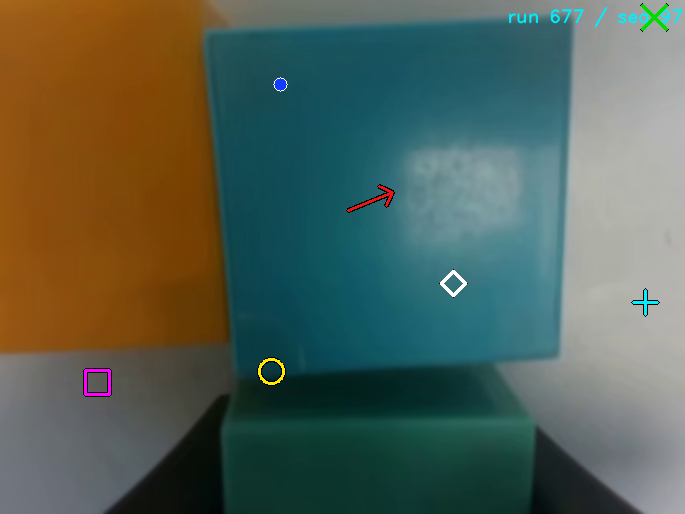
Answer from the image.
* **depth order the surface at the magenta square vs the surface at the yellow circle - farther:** the surface at the magenta square
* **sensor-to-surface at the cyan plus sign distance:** 5.5 inches
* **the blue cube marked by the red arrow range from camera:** 3.1 inches
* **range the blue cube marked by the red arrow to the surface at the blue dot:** 0.7 inches
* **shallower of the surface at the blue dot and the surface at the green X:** the surface at the blue dot
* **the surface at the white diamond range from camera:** 3.2 inches
